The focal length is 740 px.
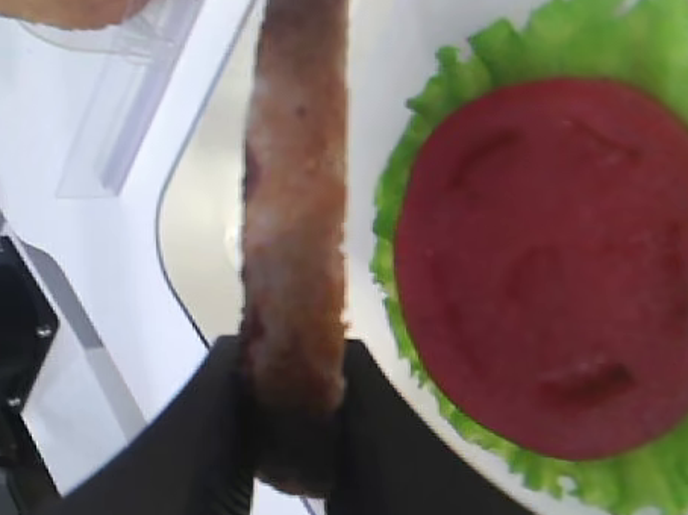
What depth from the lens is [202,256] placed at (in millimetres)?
278

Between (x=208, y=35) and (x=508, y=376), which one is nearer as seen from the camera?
(x=508, y=376)

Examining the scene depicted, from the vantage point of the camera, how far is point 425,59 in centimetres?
21.5

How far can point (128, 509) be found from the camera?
6.9cm

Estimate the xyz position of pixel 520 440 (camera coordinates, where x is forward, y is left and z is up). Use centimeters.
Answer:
(17.7, -4.1, -4.2)

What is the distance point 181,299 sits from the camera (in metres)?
0.268

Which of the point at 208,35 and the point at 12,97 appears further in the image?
the point at 12,97

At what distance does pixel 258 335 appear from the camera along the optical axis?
0.098 m

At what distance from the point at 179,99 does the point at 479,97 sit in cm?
16.2

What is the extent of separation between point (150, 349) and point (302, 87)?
0.264 metres

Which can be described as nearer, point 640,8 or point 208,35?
point 640,8

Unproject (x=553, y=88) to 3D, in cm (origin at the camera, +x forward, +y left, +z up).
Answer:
(16.3, -4.6, 3.7)

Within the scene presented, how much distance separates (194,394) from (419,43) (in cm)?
15.0

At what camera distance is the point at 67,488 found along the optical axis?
489mm

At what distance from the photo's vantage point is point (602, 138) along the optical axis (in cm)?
15.6

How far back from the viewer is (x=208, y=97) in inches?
9.60

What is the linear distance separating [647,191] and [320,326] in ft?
0.287

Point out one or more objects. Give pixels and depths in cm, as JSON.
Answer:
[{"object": "red tomato slice", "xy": [569, 285], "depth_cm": 16.5}]
